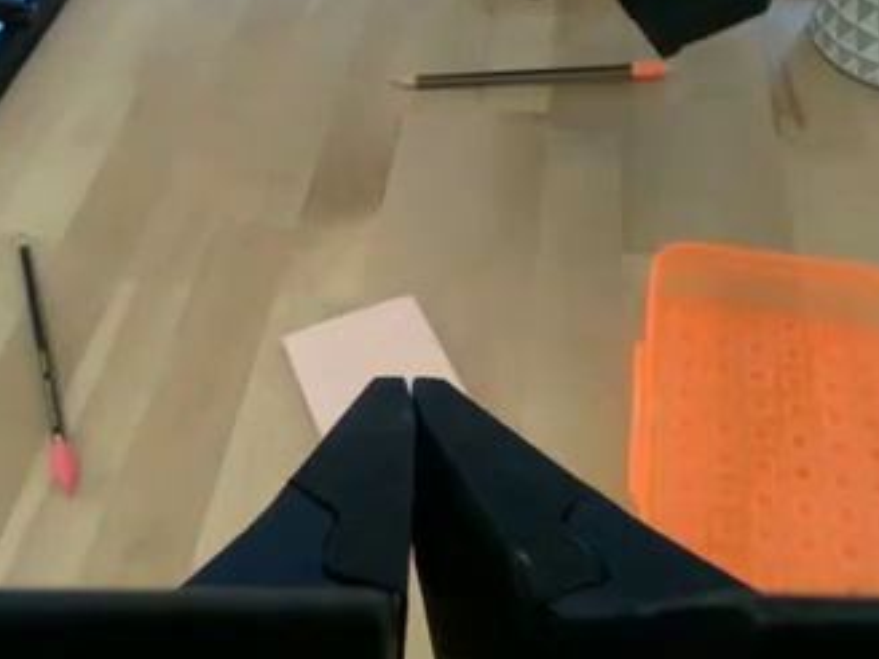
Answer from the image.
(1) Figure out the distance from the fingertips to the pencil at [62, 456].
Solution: ~14.1in
